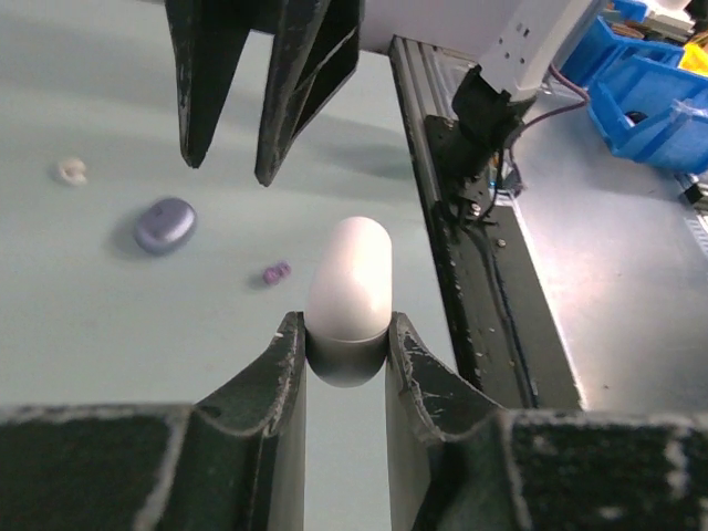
Is the point at column 278, row 438 less than 5 centimeters from the camera? Write 1 for yes and 0 for no.
0
How far away from the viewer does the point at column 418, row 491 sit?
7 centimeters
Is the point at column 240, row 351 out past 20 centimeters from the camera? Write 1 for yes and 0 for no.
1
what's the real distance the point at column 278, row 438 to the point at column 418, row 491
2 centimeters
